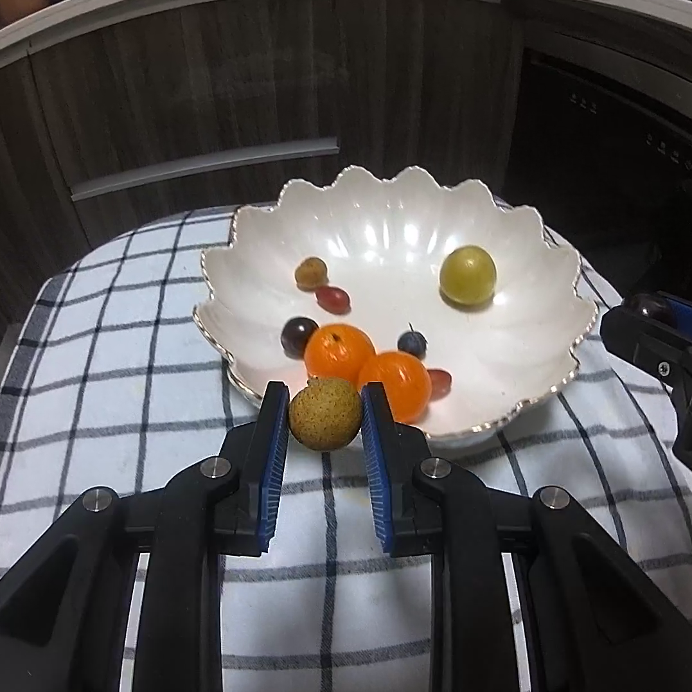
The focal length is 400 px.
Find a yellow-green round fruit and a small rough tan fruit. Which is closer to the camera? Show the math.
Yellow-green round fruit: pixel (470, 272), depth ≈ 29.2 cm
Small rough tan fruit: pixel (327, 408), depth ≈ 10.7 cm
Depths: 10.7 < 29.2
Closer: small rough tan fruit
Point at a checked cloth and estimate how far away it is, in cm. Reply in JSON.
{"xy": [116, 394], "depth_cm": 26.7}
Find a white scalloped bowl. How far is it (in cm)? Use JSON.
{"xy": [384, 238], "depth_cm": 37.3}
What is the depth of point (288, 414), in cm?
11.3
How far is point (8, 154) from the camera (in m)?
0.60
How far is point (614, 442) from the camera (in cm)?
20.7
